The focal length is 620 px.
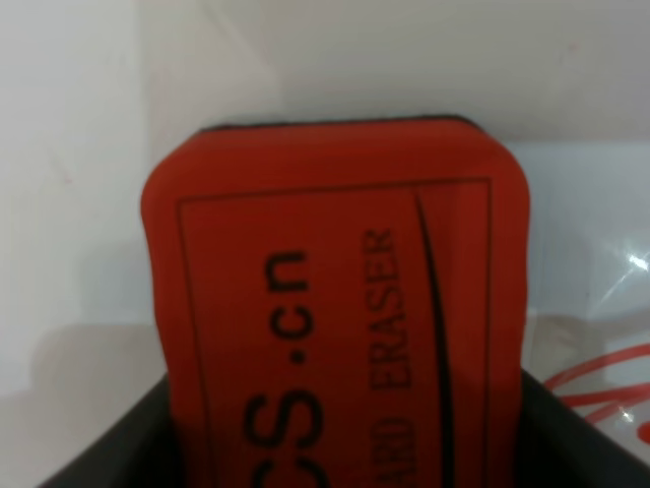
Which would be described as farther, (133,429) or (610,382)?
(610,382)

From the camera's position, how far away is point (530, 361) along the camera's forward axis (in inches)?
5.02

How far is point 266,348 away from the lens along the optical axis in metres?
0.092

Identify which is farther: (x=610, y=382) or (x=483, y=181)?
(x=610, y=382)

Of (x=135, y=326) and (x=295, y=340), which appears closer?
(x=295, y=340)

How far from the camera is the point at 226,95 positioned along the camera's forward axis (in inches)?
4.13

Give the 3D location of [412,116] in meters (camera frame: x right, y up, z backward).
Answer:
(0.015, 0.022, -0.106)

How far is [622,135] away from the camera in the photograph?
10.9 cm

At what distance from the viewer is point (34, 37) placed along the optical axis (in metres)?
0.101

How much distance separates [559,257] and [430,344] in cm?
4.1

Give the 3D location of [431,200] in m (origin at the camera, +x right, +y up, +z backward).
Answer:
(0.015, 0.006, -0.088)

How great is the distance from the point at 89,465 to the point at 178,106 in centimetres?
5.8

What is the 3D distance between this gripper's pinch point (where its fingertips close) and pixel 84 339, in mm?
52

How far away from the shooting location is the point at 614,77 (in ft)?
0.344

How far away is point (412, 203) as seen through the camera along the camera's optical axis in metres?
0.088

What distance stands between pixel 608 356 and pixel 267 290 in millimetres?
78

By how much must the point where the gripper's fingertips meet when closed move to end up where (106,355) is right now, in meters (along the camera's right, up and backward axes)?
(-0.047, 0.008, -0.005)

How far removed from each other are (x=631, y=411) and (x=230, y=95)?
10.5cm

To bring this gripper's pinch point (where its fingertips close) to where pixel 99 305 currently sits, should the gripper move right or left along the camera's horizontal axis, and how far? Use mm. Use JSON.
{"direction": "left", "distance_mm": 47}

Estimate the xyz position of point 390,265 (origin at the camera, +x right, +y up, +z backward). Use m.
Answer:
(0.009, -0.003, -0.090)

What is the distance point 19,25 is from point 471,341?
0.087 m

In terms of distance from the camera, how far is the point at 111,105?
10.5 cm

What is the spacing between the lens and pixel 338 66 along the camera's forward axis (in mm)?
103

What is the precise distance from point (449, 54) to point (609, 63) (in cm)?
2.7
